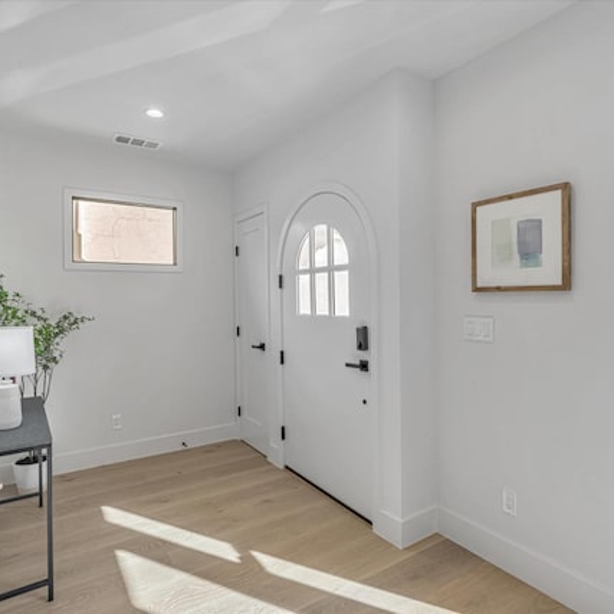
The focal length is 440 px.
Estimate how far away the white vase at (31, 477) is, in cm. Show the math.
Endpoints: (29, 456), (29, 494)
Physical size ≈ 25.9 cm
Size in the image = 494 − 456 = 38 px
Distance from the camera = focal length × physical size ÷ size in the image = 440 × 25.9 ÷ 38 = 299.9 cm
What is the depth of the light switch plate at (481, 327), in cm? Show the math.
Endpoints: (463, 329), (495, 329)
Physical size ≈ 16.2 cm
Size in the image = 495 − 463 = 32 px
Distance from the camera = focal length × physical size ÷ size in the image = 440 × 16.2 ÷ 32 = 222.8 cm
